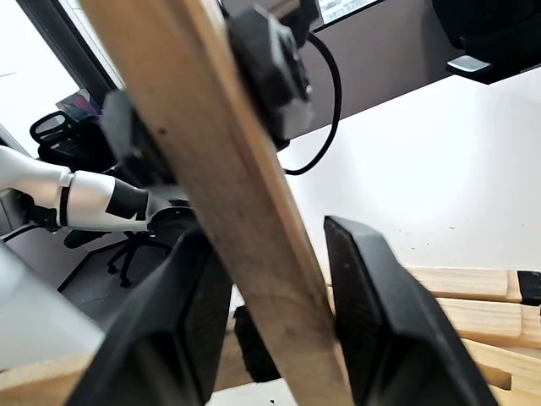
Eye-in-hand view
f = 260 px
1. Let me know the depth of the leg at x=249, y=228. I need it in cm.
6.9
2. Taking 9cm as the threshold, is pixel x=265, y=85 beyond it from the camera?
no
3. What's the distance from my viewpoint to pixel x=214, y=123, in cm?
6.1
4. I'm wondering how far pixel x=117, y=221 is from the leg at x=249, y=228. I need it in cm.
30.8
